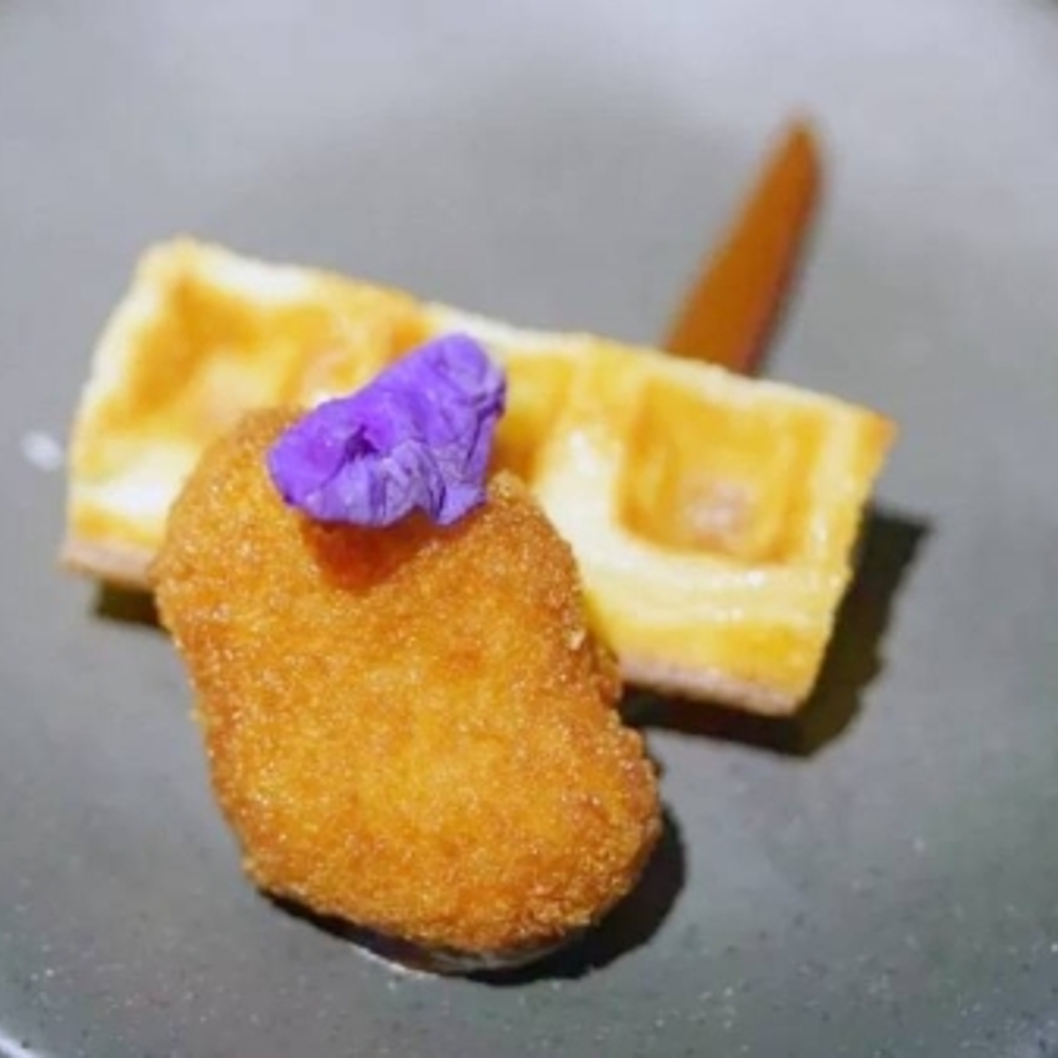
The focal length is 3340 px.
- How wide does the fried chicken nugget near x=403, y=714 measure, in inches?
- roughly 1.8 inches
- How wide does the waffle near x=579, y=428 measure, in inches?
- roughly 1.3 inches
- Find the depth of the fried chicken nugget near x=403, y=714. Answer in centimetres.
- Maybe 33.8 centimetres.
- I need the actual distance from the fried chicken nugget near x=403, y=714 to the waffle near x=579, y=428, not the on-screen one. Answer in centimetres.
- ~4.9 centimetres
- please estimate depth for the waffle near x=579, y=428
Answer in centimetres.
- It's about 37.1 centimetres away.
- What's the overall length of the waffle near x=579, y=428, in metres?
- Looks like 0.087 metres.
